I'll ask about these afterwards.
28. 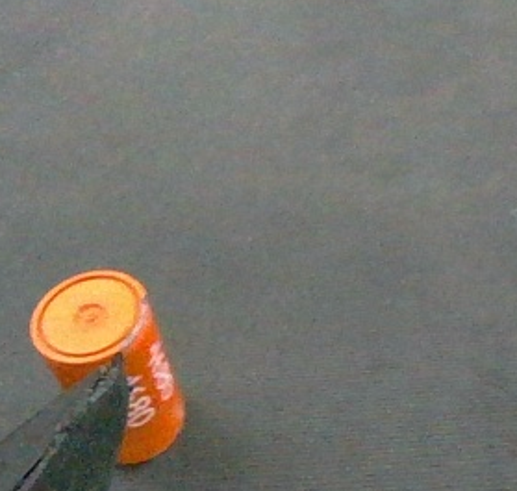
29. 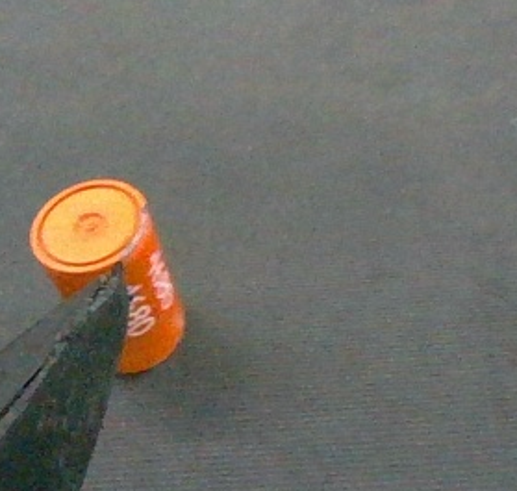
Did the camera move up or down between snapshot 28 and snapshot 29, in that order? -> down
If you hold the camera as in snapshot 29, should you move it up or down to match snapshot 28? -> up
